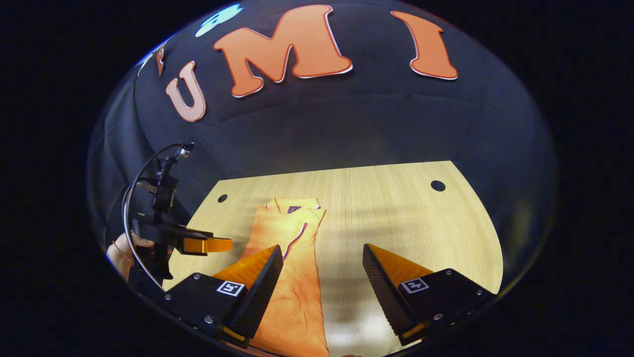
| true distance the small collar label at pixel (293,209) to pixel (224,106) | 461 mm. |
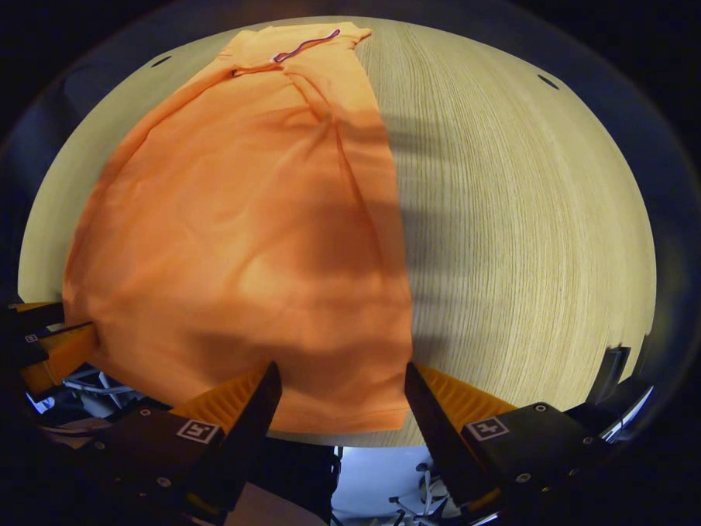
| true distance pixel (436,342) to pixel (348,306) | 60 mm. |
